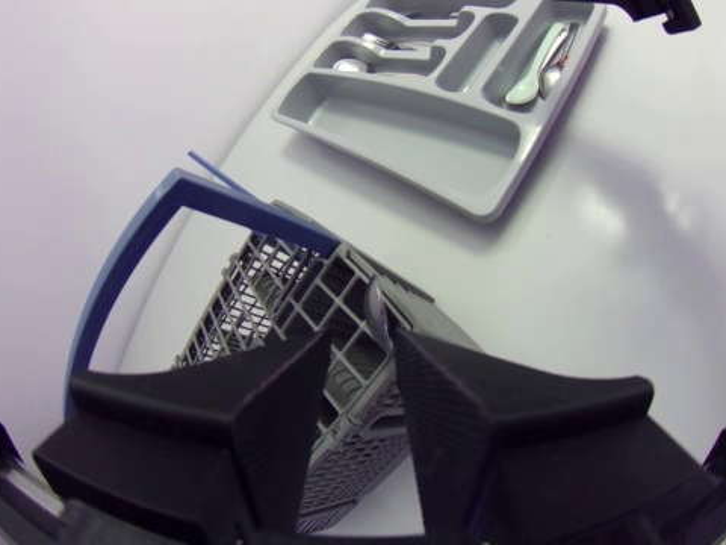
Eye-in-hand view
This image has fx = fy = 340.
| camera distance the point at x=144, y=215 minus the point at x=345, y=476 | -0.073 metres |
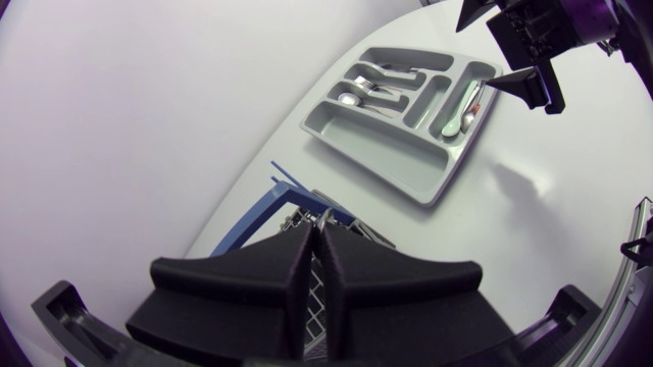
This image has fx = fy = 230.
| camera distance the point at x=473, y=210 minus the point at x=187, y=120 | -0.354 metres |
